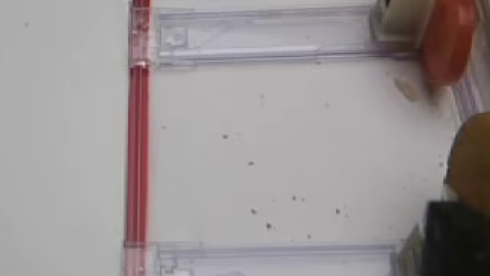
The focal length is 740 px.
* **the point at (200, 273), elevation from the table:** 0 cm
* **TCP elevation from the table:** 21 cm
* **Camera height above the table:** 33 cm
